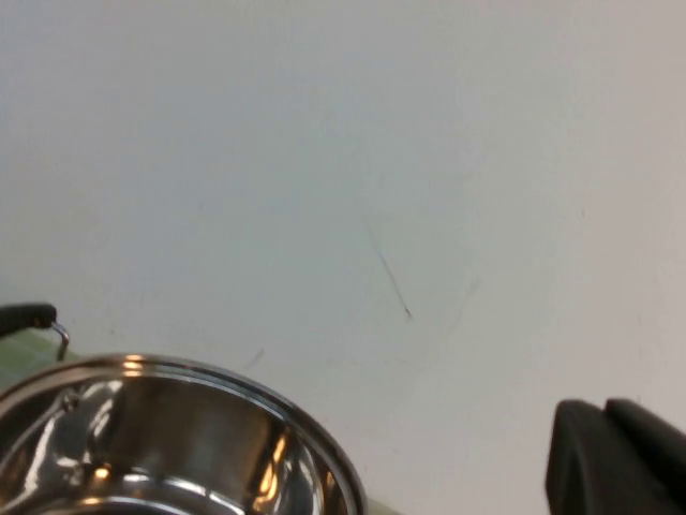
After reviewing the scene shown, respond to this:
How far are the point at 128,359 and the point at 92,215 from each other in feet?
0.655

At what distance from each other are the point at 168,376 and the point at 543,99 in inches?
13.39

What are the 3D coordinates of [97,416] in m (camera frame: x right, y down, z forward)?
(-0.161, 0.096, 0.433)

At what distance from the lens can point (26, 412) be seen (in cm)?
40.0

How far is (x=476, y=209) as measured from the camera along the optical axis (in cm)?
52.2

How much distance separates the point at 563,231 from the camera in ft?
1.685

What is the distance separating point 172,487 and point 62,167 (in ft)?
0.989

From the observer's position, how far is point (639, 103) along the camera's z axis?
0.473m

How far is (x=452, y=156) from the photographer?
20.16 inches

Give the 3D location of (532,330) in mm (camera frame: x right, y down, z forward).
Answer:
(160, 50, 547)

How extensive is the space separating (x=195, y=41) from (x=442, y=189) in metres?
0.230

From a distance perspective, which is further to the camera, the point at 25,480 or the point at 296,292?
the point at 296,292

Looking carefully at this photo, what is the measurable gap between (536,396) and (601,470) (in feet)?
1.647

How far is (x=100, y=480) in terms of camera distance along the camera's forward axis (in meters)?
0.435

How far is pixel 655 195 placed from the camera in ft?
1.608

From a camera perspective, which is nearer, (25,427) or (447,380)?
(25,427)

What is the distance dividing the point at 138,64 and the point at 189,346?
25.7 cm

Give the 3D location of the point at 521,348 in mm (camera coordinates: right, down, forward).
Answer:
(153, 65, 555)

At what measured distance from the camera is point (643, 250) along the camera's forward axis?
0.505 m

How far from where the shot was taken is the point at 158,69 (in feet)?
1.764

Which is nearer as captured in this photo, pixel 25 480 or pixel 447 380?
pixel 25 480
